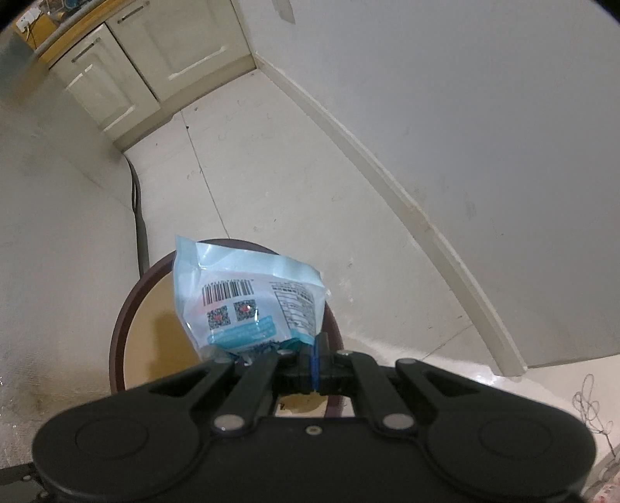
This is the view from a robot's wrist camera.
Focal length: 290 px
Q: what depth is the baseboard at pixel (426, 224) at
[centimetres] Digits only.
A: 45.9
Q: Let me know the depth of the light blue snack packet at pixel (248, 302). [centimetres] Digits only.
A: 13.2
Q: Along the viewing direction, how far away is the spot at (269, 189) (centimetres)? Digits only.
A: 60.8
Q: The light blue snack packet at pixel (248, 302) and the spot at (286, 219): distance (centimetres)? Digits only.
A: 45.6
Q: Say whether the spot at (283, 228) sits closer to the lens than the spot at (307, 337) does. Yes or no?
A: no
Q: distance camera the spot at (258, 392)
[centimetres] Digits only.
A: 7.0
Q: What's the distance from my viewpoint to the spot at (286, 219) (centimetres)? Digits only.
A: 57.3
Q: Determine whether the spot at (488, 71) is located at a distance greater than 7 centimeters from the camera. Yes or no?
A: yes
